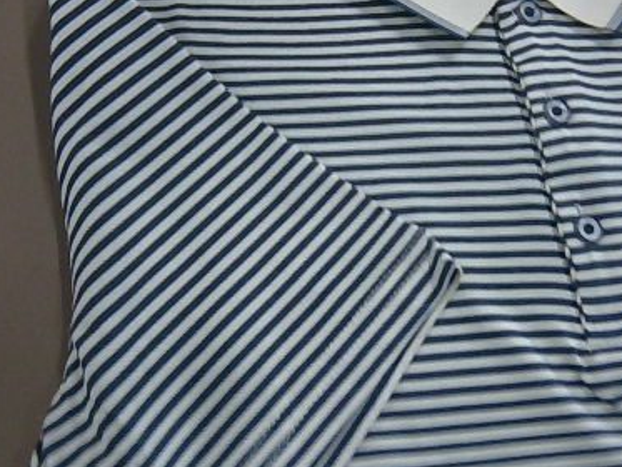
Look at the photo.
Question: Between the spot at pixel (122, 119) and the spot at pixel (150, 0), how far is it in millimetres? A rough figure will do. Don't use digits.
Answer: fifty-six millimetres

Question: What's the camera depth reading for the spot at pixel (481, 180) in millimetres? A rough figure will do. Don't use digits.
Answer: three hundred one millimetres

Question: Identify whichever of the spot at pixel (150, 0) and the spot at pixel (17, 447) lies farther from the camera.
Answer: the spot at pixel (150, 0)

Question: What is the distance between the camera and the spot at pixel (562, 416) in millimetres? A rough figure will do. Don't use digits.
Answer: two hundred seventy-three millimetres

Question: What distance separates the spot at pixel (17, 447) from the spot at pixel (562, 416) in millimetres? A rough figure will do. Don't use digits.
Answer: one hundred eighty-three millimetres

